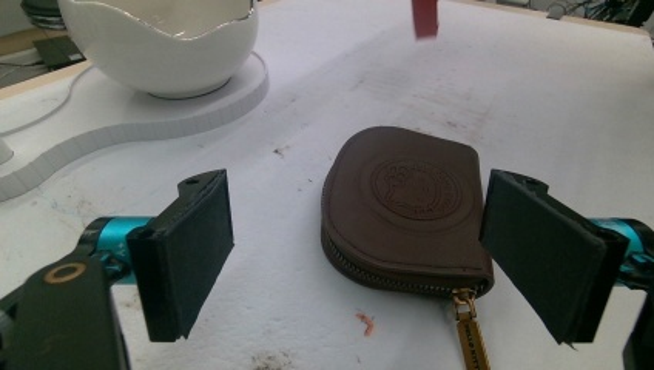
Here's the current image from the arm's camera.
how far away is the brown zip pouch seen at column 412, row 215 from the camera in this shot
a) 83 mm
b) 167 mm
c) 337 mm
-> b)
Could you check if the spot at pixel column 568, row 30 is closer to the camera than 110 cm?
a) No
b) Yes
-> b)
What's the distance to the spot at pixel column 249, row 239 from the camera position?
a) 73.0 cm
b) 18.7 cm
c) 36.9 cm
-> b)
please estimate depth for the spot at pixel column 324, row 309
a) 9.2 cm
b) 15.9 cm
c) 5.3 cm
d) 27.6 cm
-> b)
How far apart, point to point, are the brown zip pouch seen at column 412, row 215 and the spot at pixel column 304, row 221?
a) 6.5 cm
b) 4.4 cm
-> a)
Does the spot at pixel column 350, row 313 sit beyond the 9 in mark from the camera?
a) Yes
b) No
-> b)
